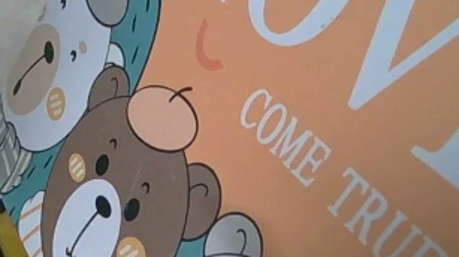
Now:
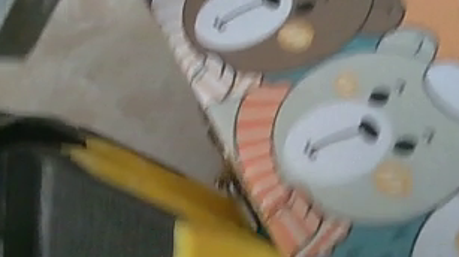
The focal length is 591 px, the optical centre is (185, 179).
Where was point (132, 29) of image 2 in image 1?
hidden
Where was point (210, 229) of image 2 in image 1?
out of view
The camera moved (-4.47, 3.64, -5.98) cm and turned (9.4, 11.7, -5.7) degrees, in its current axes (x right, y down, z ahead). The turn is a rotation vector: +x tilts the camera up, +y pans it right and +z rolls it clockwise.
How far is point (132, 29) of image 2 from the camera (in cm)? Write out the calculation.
Match in image 1: hidden, so can't triangulate
Depth ≈ 32.1 cm
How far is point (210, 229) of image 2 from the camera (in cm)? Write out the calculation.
Match in image 1: out of view, so can't triangulate
Depth ≈ 14.4 cm
